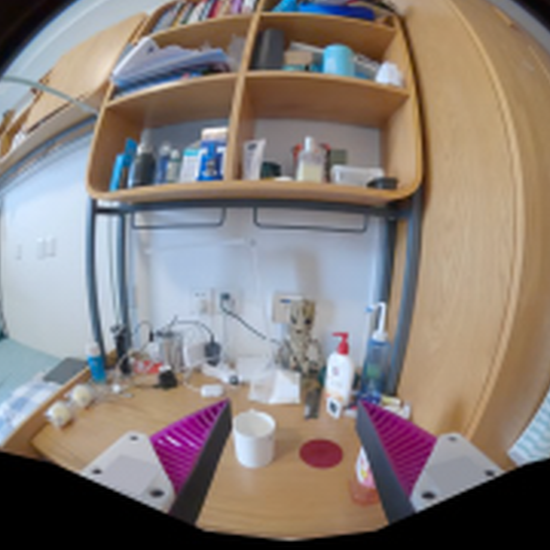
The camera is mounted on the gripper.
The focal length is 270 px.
Can you tell how far the wooden table located at x=279, y=502 is from the camera in cm?
about 31.4 cm

What is the direct line distance between the wooden table located at x=279, y=502 and pixel x=258, y=359 in cm?
about 52.4 cm

How far is pixel x=459, y=139 from me, looking through this camera in cm?
about 36.5 cm

Say how far pixel x=459, y=139 is from pixel x=145, y=304. Give it in cm.
about 99.3 cm

Depth reading at pixel x=145, y=304 in cm?
about 84.2 cm

How far is pixel x=166, y=102 away from pixel x=291, y=337 in cm?
about 74.6 cm

